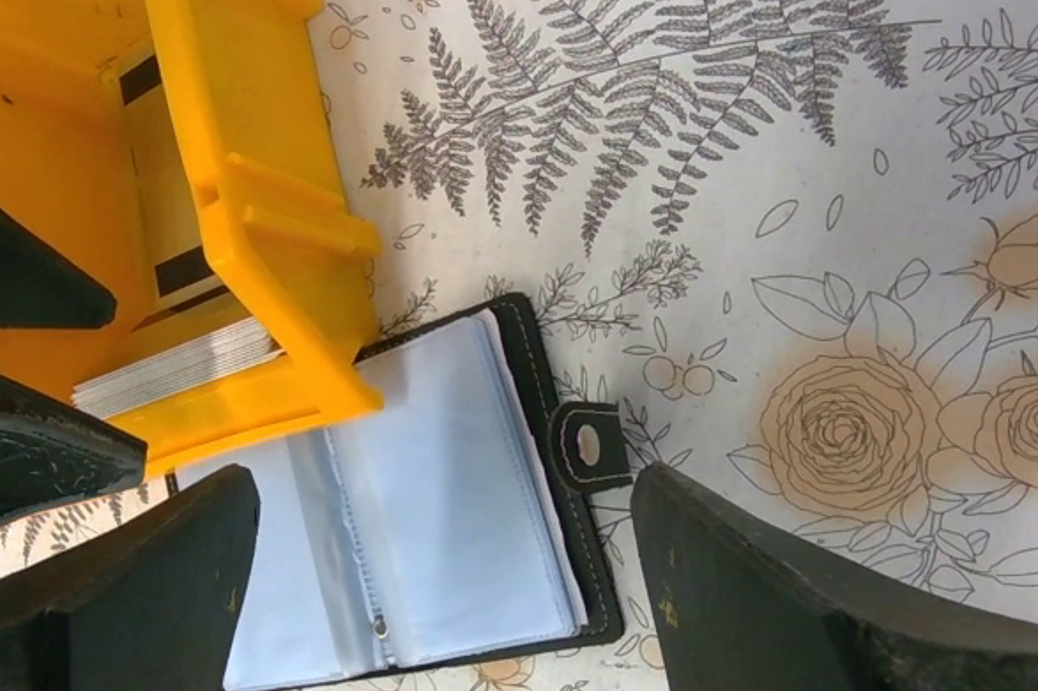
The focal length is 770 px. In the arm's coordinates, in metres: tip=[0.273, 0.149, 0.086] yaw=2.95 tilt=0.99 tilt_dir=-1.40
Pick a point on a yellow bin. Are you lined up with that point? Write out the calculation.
Yellow bin: pixel (11, 46)
Spot straight below the gripper: (565, 458)
Offset right in the picture ≈ -0.188 m
Offset up in the picture ≈ 0.142 m
Picture right, in the arm's axes = (cos(yaw), sin(yaw)) = (cos(2.95), sin(2.95)) = (-0.982, 0.190)
Picture up, in the arm's axes = (-sin(yaw), cos(yaw)) = (-0.190, -0.982)
Move = offset right · picture right + offset up · picture up = -0.188 · (-0.982, 0.190) + 0.142 · (-0.190, -0.982) = (0.158, -0.175) m
New position = tip + move = (0.273, 0.149) + (0.158, -0.175) = (0.431, -0.026) m
Length of the move = √(0.158² + (-0.175)²) = 0.236 m
Lined up (within 0.02 m)? 0.236 ≥ 0.02, so no
